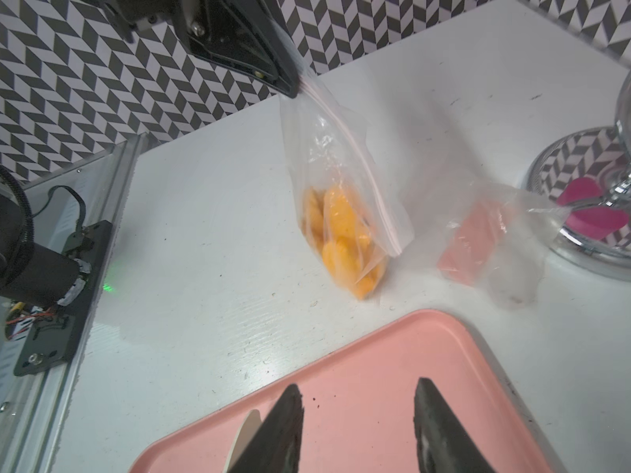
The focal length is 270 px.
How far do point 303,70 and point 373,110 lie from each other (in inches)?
10.53

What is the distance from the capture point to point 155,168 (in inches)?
20.01

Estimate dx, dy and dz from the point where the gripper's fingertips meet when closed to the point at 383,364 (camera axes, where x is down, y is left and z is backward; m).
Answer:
(0.046, -0.045, -0.124)

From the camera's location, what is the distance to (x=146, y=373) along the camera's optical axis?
29.1 cm

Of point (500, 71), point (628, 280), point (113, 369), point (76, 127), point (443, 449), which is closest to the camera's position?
point (443, 449)

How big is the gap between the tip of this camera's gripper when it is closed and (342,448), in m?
0.14

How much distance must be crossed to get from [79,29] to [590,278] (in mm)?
738

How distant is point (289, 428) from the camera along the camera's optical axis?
0.07 meters

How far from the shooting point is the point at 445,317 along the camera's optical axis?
21.4 cm

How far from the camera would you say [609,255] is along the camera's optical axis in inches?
7.34

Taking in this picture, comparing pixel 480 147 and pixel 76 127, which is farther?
pixel 76 127

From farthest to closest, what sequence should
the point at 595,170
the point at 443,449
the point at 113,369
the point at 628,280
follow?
the point at 113,369, the point at 595,170, the point at 628,280, the point at 443,449

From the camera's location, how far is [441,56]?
42.8 centimetres

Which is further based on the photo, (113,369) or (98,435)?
(113,369)

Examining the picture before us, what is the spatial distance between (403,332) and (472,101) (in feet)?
1.03

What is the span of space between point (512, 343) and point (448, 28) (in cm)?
51.2

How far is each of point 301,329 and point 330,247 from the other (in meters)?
0.09

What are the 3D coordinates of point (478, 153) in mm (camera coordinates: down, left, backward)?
(-92, -194, -302)

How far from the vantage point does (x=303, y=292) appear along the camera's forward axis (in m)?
0.28

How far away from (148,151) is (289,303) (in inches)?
18.70

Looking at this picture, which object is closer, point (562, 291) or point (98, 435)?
point (562, 291)

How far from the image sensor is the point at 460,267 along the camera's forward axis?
23.6 centimetres

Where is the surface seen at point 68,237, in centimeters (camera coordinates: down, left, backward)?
(0.3, 39.6, -46.2)

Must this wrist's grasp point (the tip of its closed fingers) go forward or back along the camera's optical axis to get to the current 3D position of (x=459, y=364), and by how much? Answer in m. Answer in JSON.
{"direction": "forward", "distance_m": 0.106}

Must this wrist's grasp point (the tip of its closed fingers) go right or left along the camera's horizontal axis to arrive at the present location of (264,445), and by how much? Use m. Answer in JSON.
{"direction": "left", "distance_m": 0.026}

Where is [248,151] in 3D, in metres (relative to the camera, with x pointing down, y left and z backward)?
(-0.130, 0.107, -0.449)

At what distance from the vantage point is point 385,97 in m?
0.41
